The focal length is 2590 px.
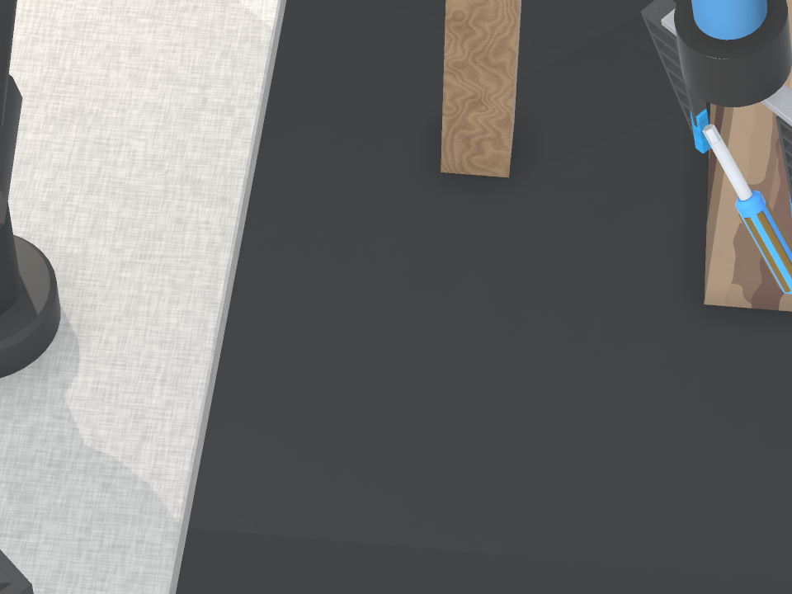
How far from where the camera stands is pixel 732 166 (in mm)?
1604

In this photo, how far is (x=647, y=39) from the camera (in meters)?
3.093

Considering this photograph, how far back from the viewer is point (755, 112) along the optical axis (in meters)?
2.589

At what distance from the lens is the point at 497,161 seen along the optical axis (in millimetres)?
2921

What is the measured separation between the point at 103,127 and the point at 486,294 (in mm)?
1061

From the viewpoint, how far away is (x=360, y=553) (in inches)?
102.72

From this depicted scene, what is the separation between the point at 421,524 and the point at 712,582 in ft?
0.980

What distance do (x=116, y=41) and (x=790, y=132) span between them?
1.932 ft

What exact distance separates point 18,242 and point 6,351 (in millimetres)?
88

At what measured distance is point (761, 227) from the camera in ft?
5.314

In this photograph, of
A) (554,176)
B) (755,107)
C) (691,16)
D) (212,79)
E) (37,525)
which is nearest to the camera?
(691,16)

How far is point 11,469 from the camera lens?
162.8 cm

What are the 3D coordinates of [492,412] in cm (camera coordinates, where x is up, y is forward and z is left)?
(-12.1, 272.7, -10.2)

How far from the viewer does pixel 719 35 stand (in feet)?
4.724

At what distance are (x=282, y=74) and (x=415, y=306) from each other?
389mm

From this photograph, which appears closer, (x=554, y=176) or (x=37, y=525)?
(x=37, y=525)

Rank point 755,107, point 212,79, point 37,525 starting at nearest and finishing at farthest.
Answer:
point 37,525 → point 212,79 → point 755,107

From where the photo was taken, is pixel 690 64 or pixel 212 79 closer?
pixel 690 64

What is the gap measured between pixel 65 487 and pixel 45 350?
109mm

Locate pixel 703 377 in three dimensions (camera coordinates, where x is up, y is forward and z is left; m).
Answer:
(-0.086, 2.759, -0.328)

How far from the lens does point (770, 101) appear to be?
4.838 ft

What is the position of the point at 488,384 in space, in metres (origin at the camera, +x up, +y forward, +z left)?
(-0.093, 2.751, -0.099)
